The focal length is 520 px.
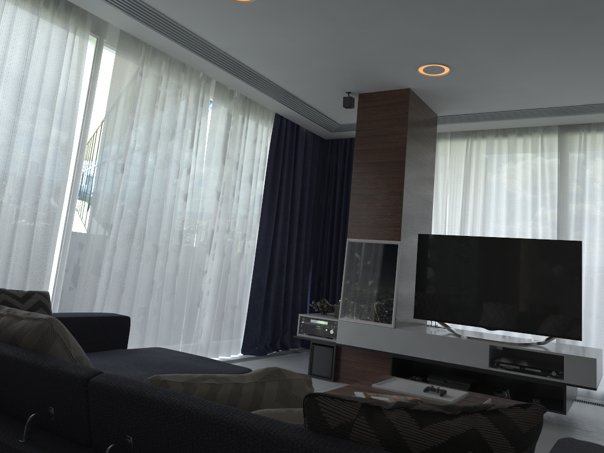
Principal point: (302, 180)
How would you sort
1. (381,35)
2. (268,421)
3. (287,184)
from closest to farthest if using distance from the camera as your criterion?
(268,421)
(381,35)
(287,184)

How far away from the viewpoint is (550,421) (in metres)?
3.72

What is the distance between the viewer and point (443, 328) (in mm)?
4608

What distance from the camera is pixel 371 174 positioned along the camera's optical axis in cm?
460

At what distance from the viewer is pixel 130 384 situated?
1.12m

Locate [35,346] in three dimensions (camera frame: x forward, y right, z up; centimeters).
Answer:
(138, -71, -44)

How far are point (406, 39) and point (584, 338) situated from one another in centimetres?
325

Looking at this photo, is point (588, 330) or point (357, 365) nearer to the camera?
point (357, 365)

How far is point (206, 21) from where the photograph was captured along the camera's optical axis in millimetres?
3688

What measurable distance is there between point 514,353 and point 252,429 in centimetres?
375

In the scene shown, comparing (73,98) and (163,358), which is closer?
(163,358)

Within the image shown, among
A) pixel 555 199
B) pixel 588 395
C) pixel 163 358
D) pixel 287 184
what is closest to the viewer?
pixel 163 358

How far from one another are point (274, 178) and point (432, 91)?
6.48ft

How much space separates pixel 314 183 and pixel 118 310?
3046 millimetres

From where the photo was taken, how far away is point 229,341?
198 inches

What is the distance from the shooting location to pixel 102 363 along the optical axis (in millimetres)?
2591

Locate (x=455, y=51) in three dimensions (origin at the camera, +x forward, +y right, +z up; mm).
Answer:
(3782, 1111, 932)

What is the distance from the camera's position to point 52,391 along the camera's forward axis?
48.3 inches

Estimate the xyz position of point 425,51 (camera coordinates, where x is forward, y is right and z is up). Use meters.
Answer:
(3.82, 0.91, 0.95)

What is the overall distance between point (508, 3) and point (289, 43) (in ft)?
5.11

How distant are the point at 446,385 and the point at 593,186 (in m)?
2.50

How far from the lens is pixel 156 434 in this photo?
3.42 ft

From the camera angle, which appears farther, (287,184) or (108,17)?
(287,184)
